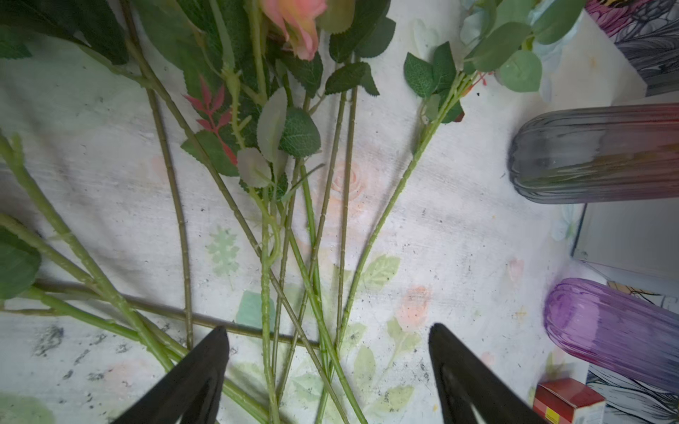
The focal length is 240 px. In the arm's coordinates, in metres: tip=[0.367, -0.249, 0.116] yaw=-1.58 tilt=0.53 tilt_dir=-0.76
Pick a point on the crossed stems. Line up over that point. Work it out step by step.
Crossed stems: at (264, 275)
Where the gripper would land: (284, 262)
Gap right in the image ≈ -0.018 m
Gap up in the image ≈ -0.001 m
Image right, in the arm's axes = (cos(yaw), sin(yaw)) = (cos(-1.58), sin(-1.58)) = (-0.009, -1.000)
Image up, in the arm's axes = (-sin(yaw), cos(yaw)) = (1.000, -0.009)
Move = gap right × image right + gap up × image up = -0.018 × (-0.009, -1.000) + (-0.001) × (1.000, -0.009) = (-0.001, 0.018) m
Goal = tip + move = (0.367, -0.249) + (-0.001, 0.018) = (0.366, -0.231) m
Length of the move = √((-0.001)² + 0.018²) = 0.018 m
Lined up already (within 0.02 m)? 0.018 < 0.02, so yes
